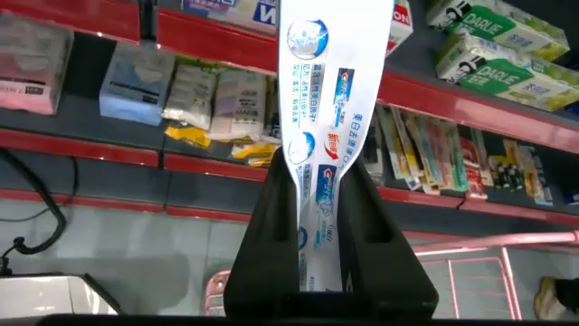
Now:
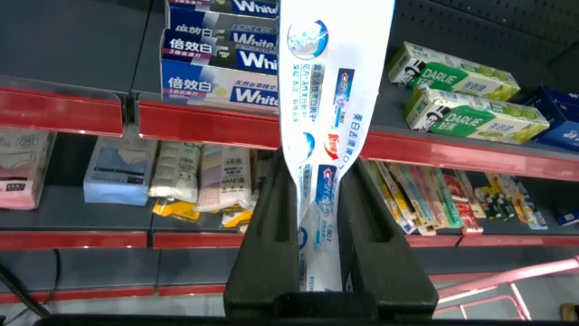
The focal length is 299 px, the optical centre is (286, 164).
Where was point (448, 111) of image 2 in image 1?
[483, 63]
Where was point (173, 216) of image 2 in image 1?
[184, 140]
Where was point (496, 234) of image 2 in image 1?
[499, 203]
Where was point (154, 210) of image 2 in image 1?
[167, 132]
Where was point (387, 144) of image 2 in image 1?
[409, 91]
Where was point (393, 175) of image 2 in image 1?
[409, 130]
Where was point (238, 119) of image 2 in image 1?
[259, 42]
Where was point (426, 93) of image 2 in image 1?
[464, 40]
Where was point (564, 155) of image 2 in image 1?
out of view
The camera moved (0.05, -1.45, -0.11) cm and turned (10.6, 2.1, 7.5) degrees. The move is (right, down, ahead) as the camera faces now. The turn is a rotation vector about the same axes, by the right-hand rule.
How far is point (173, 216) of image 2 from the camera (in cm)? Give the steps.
Match in image 1: (184, 140)
Lens distortion: small
Corrected for the turn = (184, 140) rotated by (-10.6, -2.1, -7.5) degrees = (172, 210)
Disparity in y = 210 − 216 = -6 px, too small to triangulate
Depth ≈ 67.2 cm
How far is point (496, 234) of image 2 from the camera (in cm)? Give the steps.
Match in image 1: (499, 203)
Lens distortion: small
Corrected for the turn = (499, 203) rotated by (-10.6, -2.1, -7.5) degrees = (496, 231)
Disparity in y = 231 − 234 = -3 px, too small to triangulate
Depth ≈ 95.0 cm
